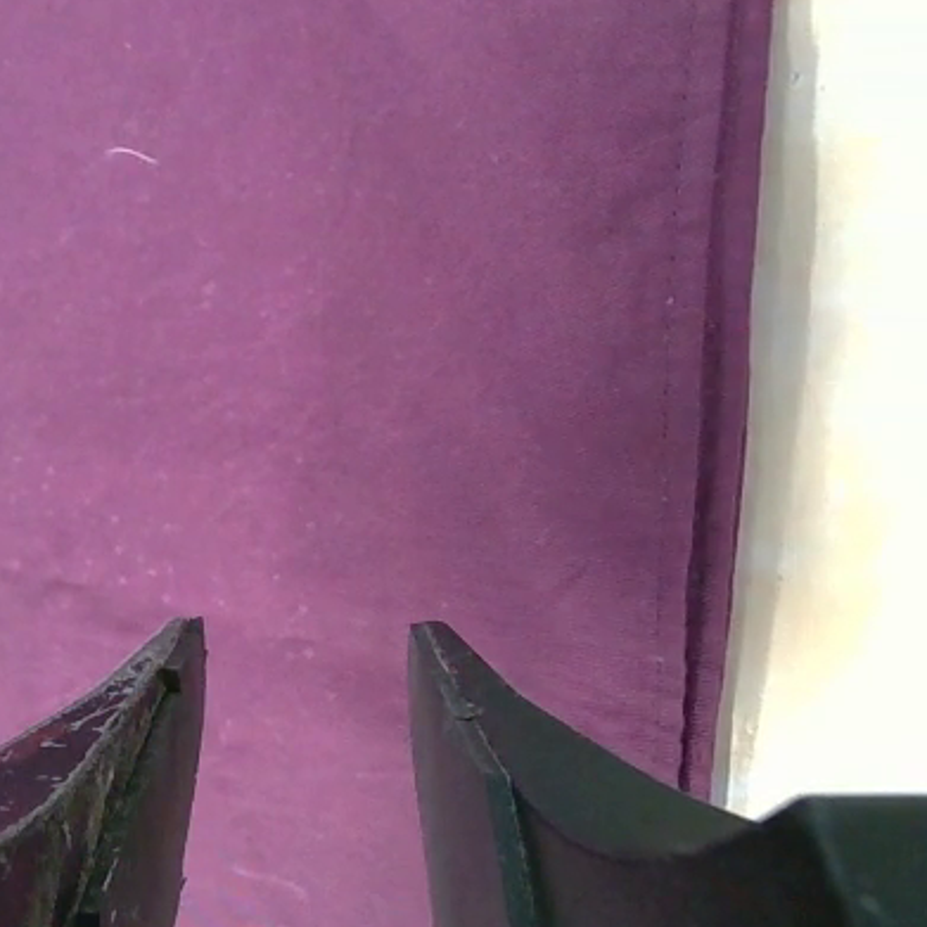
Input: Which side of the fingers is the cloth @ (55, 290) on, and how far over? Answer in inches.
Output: It comes to 2.6 in left.
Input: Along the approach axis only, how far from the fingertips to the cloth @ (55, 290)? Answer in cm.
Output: Estimated 11.1 cm.
